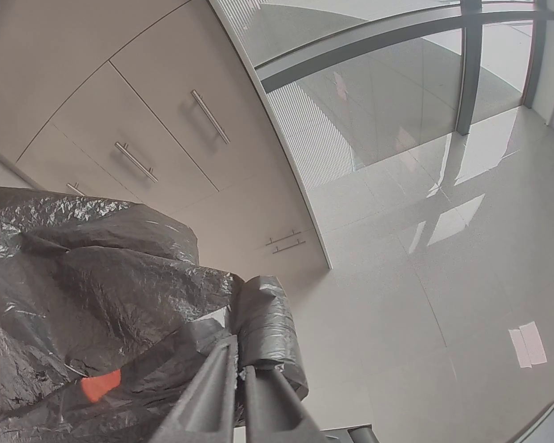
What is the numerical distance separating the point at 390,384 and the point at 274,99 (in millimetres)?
1342

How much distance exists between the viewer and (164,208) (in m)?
0.668

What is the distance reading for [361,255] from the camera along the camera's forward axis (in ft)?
3.983

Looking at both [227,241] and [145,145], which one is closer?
[145,145]

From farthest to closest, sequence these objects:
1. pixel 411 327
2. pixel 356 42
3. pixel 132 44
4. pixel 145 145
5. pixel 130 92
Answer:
pixel 411 327
pixel 356 42
pixel 145 145
pixel 130 92
pixel 132 44

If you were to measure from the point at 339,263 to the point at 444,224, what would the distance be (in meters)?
0.614

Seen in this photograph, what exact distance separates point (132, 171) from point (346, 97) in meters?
0.987

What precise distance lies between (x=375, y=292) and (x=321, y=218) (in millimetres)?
539

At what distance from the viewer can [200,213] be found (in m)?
0.723

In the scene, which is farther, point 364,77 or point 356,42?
point 364,77

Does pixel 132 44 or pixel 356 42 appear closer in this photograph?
pixel 132 44

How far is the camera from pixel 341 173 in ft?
4.943

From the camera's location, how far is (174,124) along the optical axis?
471 mm

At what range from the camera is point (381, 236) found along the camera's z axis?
1229 mm

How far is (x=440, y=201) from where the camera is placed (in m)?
1.197

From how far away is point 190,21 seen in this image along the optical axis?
316mm

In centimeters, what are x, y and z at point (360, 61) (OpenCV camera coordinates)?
(40.1, -70.9, 90.4)

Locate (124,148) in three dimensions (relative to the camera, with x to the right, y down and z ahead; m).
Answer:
(-0.365, -0.183, 0.467)

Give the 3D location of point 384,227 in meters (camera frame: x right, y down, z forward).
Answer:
(0.603, 0.030, 1.250)

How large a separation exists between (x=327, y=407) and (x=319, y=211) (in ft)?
3.491

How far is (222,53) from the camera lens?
1.249 feet

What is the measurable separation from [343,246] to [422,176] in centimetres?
67.9

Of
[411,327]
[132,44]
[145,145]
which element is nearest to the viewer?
[132,44]
